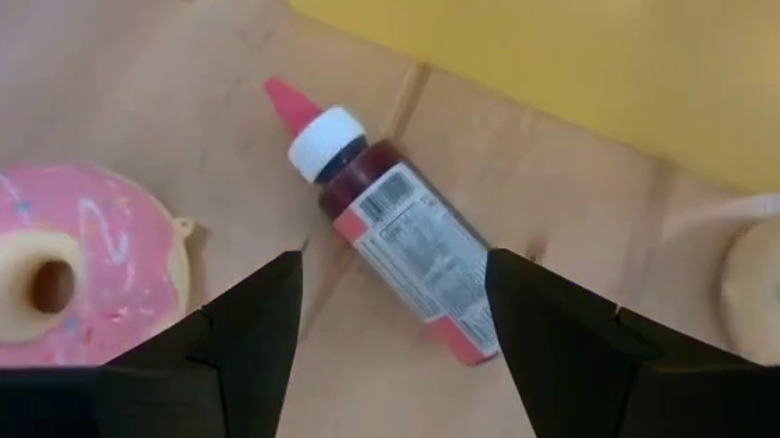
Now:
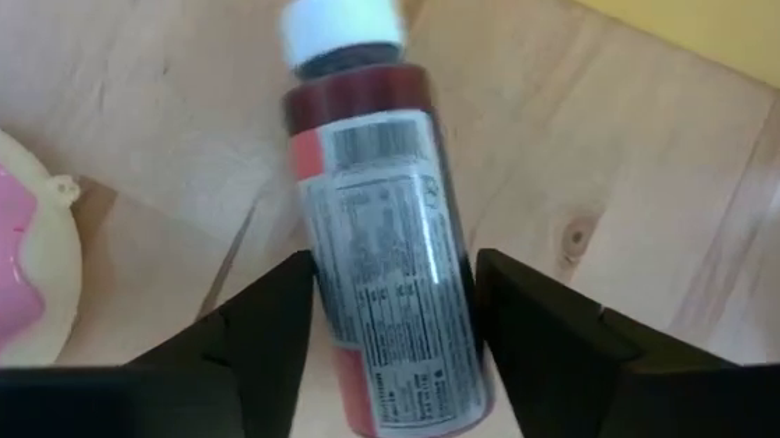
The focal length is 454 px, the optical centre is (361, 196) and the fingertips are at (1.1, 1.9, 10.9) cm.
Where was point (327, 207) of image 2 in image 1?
[380, 245]
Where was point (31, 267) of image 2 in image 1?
[172, 271]
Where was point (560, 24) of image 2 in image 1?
[506, 114]
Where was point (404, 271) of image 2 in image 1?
[442, 255]
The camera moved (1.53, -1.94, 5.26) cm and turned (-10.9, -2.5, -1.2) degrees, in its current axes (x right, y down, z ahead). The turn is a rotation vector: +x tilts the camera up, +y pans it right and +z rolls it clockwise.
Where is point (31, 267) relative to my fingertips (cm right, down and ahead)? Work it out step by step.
Match in image 1: (172, 271)
Lens distortion: small
Without the rotation = (172, 271) rotated by (10.9, 2.5, 1.2) degrees = (196, 180)
Disparity in x = 196 − 31 = 165 px
Pixels from centre = 196 − 361 = -165 px
Depth = (focal length × move right − pixels from centre × move ahead) / disparity = (454 × 1.53 − (-165) × 5.26) / 165 = (694.62 − (-867.9)) / 165 = 1562.52 / 165 = 9.5 cm
Right of the camera = (x − centre x) × depth / focal length = (31 − 361) × 9.5 / 454 = -6.9 cm
Down from the camera = (y − centre y) × depth / focal length = (267 − 196) × 9.5 / 454 = 1.5 cm
From the fingertips = (right, down, depth) − fingertips = (-6.9, 1.5, 9.5) − (1.1, 1.9, 10.9) = (-8.0, -0.4, -1.4) cm
Is that point where the fingertips would close? no
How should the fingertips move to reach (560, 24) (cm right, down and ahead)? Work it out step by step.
Match in image 1: (506, 114)
Lens distortion: small, but the parallax is too slight for a reliable depth
Depth ≈ 12.7 cm
Right of the camera = (x − centre x) × depth / focal length = (560 − 361) × 12.7 / 454 = 5.6 cm
Down from the camera = (y − centre y) × depth / focal length = (24 − 196) × 12.7 / 454 = -4.8 cm
From the fingertips = (right, down, depth) − fingertips = (5.6, -4.8, 12.7) − (1.1, 1.9, 10.9) = (4.5, -6.7, 1.8) cm
Is that point where the fingertips would close? no
